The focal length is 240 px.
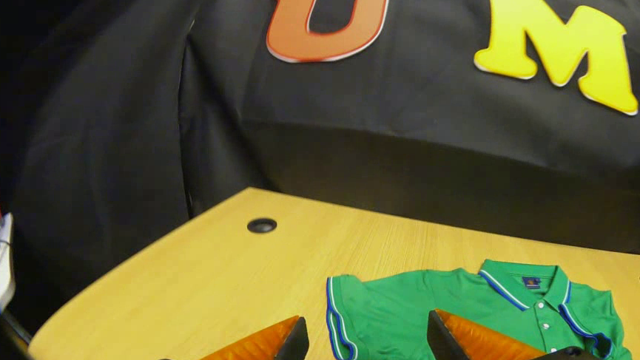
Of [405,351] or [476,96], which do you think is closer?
[405,351]

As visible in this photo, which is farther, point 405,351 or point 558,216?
point 558,216

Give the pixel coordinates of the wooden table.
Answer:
[204, 284]

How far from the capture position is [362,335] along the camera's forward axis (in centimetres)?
18.6

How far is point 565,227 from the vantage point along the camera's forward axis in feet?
0.901

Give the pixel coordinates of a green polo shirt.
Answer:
(413, 321)

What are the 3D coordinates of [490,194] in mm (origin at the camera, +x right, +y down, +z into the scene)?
(298, 23, 340)

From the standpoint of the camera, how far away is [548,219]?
293 mm

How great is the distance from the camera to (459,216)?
0.383m

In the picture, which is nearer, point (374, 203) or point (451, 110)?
point (451, 110)

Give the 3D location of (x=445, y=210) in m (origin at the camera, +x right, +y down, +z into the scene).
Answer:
(0.230, 0.062, 0.391)

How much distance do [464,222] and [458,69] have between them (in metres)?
0.315

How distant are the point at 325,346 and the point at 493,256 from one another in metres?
0.320

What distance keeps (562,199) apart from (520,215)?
102 mm

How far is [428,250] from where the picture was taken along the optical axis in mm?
334

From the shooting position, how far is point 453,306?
0.208m

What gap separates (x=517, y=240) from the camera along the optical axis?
1.079ft

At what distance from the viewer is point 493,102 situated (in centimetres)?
28.3

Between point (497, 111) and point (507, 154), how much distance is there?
8.6 cm
